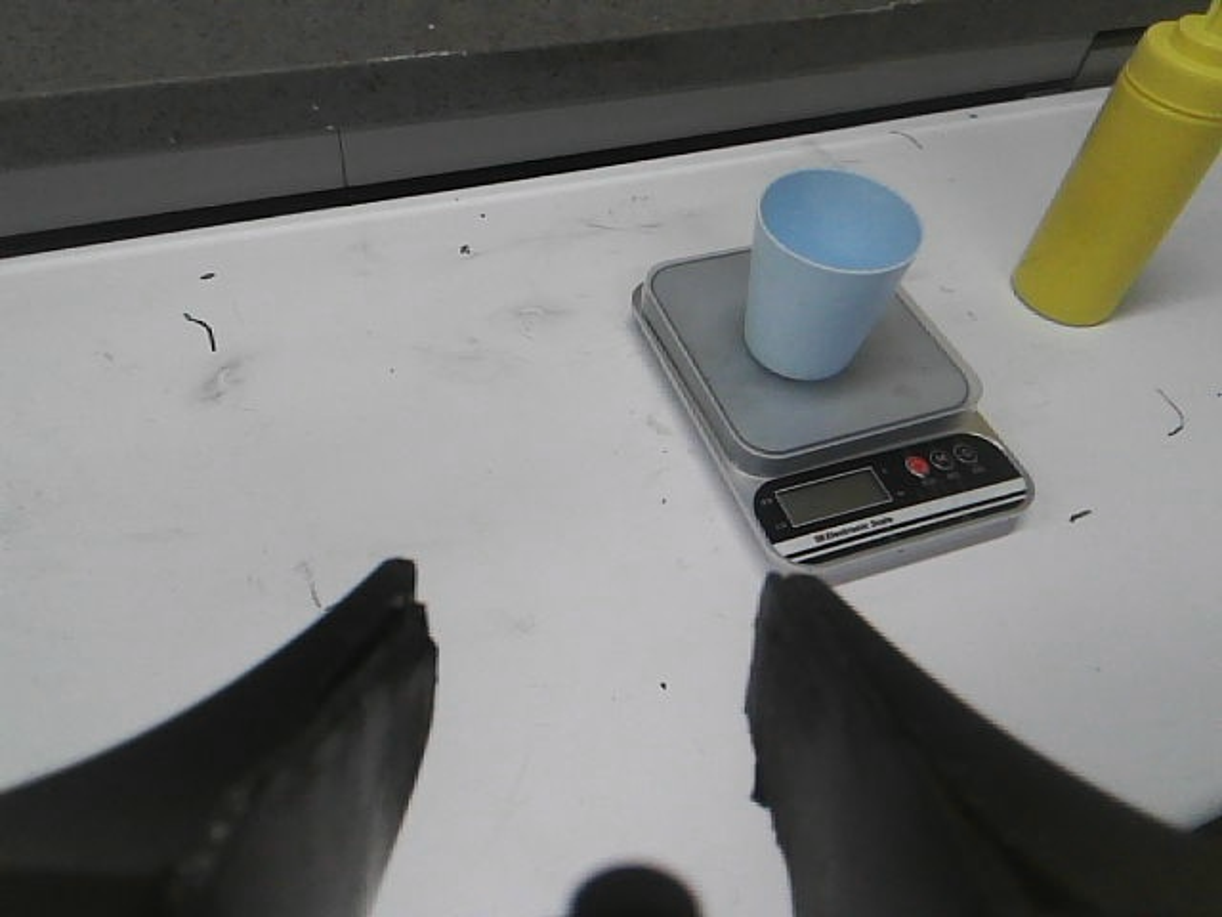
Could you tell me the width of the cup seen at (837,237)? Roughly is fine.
69 mm
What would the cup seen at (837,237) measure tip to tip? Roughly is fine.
100 mm
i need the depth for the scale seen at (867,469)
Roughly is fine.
459 mm
